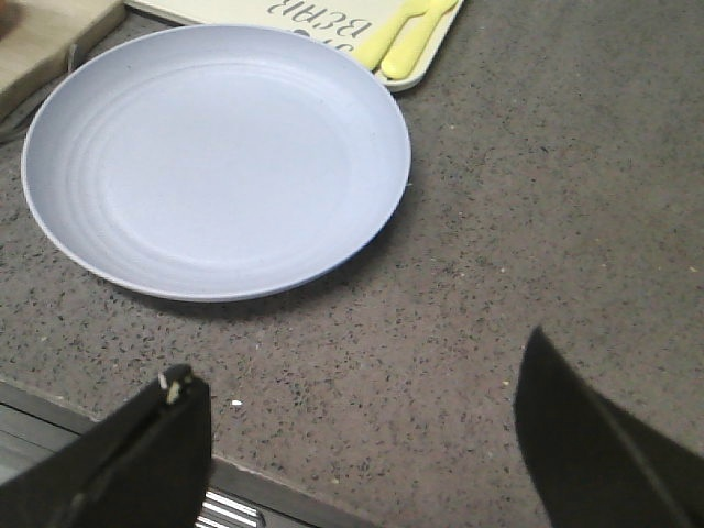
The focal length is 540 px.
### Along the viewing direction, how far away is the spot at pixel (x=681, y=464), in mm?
Depth: 72 millimetres.

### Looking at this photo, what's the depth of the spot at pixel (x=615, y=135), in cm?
Close to 40.4 centimetres.

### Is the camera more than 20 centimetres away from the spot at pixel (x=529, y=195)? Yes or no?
yes

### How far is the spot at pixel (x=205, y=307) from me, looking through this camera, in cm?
I'd estimate 29.8 centimetres.

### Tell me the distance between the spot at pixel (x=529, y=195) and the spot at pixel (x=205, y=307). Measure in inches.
It comes to 8.7 inches.

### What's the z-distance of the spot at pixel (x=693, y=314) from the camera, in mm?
Roughly 320 millimetres.

